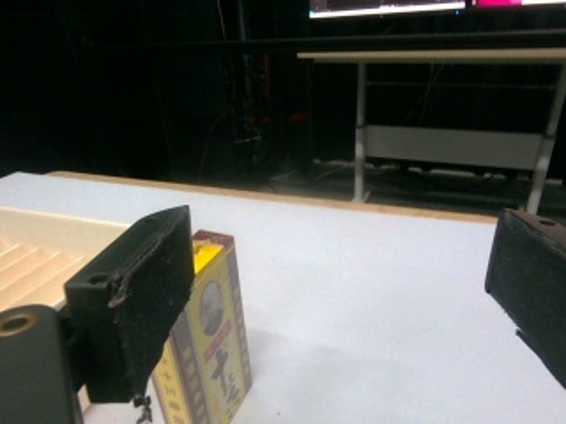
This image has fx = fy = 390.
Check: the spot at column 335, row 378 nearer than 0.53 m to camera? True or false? True
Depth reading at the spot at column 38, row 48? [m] 1.25
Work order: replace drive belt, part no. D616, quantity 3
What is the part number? D616
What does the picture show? A gripper's black jaws are over a white tabletop with a small yellow printed box and a cream-coloured tray on the left, and another table stands in the dark background.
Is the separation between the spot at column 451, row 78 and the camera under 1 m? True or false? False
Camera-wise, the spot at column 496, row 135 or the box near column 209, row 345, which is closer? box near column 209, row 345
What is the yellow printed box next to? It is next to the black gripper jaw on the left.
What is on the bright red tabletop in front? The tabletop in front is white, not red, and a yellow printed box is on it.
